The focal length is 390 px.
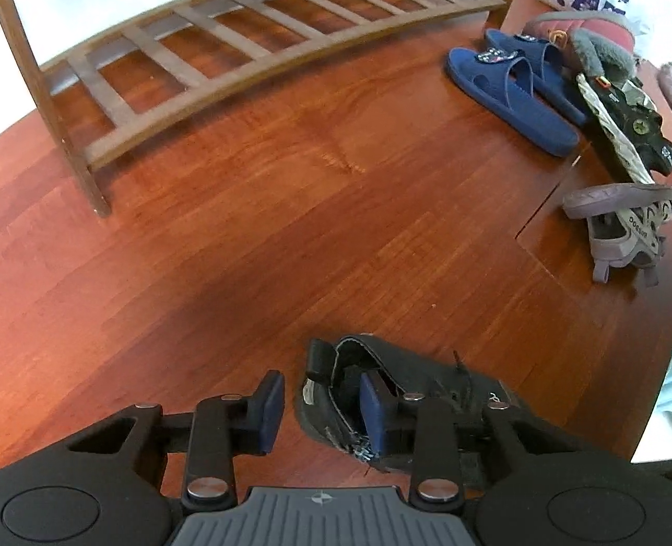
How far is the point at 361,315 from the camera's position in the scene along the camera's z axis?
276 millimetres

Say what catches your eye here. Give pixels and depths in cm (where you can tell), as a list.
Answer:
- black lace-up ankle boot (400, 390)
- red-brown wooden floor (264, 233): 29.7 cm

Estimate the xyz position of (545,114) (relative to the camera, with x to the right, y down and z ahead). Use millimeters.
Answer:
(256, -194, 398)

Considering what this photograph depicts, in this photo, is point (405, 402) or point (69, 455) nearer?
point (69, 455)

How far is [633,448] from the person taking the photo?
0.247 meters

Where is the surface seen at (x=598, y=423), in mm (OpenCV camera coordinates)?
(222, 124, 256)

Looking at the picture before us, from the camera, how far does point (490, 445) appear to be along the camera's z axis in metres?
0.081

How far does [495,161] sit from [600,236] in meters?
0.134

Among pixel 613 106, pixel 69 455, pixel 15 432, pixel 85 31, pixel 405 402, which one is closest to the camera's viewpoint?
pixel 69 455

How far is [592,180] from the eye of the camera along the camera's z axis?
0.389 m

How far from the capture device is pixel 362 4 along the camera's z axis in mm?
504

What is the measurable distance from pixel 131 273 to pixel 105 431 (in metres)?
0.219

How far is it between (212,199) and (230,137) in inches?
2.90

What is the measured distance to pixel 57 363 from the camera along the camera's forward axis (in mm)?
228

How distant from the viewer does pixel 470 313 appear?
288 millimetres

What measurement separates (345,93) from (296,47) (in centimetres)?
7.7

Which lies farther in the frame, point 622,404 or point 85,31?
point 85,31

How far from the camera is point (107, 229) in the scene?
0.926ft
